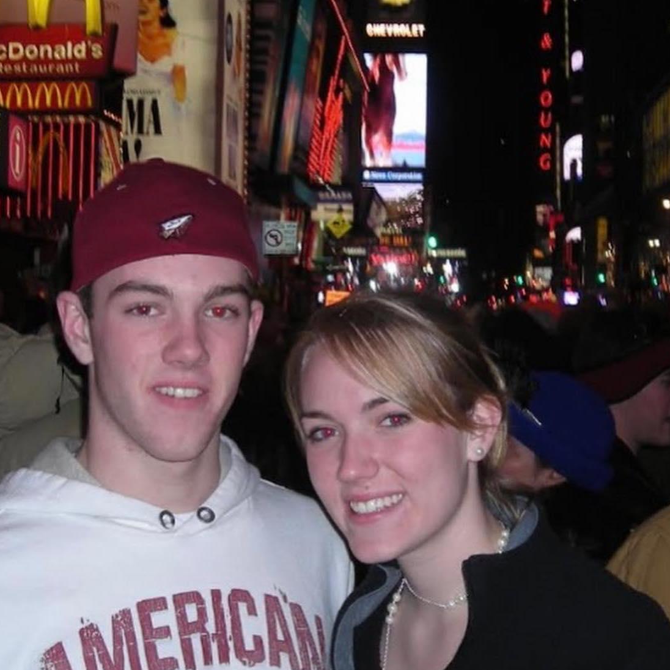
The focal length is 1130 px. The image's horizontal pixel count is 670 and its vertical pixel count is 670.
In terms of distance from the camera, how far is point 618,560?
4.56 m

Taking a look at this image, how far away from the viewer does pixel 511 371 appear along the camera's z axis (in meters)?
4.73

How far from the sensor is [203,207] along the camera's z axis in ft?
9.89

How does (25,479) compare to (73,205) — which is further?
(73,205)

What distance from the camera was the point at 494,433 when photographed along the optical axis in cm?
319

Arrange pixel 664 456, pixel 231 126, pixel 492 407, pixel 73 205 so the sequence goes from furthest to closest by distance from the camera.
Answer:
pixel 231 126
pixel 73 205
pixel 664 456
pixel 492 407

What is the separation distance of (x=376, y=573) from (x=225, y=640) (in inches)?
22.2

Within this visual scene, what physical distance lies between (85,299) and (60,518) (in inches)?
24.1

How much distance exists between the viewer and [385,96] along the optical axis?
231 ft

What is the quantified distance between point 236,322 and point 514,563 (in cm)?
97

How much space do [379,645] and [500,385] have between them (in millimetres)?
818

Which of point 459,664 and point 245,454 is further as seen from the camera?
point 245,454

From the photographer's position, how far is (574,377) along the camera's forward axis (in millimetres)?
5780

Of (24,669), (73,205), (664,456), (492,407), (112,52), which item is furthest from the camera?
(73,205)

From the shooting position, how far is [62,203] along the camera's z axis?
1607cm

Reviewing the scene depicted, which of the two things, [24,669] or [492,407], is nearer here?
[24,669]

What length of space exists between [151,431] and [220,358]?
10.4 inches

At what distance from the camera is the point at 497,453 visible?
324cm

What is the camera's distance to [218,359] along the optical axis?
9.76 feet

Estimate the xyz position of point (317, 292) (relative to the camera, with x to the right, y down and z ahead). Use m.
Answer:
(-0.59, -1.43, 38.16)

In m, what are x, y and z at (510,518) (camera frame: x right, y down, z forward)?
(0.50, 0.52, 3.20)

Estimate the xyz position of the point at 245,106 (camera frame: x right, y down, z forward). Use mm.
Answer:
(-1842, -4690, 23202)

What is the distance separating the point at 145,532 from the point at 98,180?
14.3m
